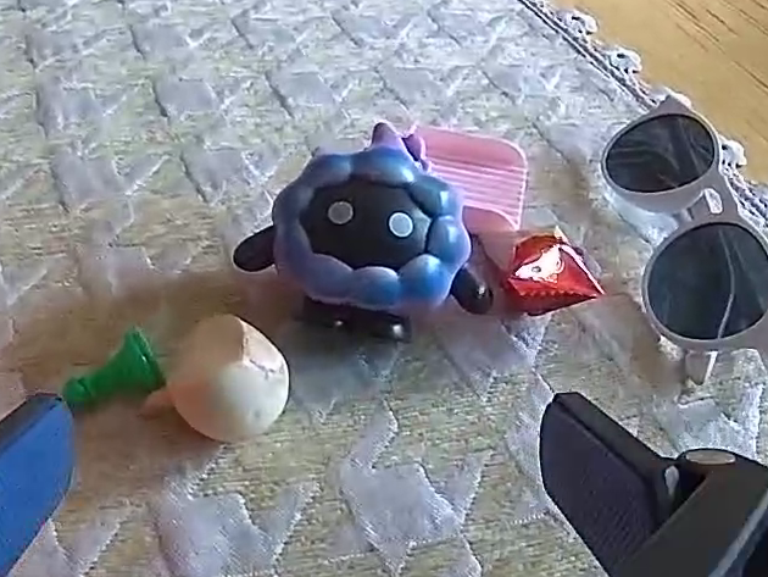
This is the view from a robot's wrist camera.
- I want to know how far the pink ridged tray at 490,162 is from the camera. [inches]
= 12.0
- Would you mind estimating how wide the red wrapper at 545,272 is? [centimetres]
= 2.2
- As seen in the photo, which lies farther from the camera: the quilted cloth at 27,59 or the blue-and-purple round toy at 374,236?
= quilted cloth
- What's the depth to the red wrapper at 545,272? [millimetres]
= 237
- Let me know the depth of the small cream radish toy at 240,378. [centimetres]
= 20.1
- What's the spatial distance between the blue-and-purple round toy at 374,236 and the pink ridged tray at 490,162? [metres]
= 0.100
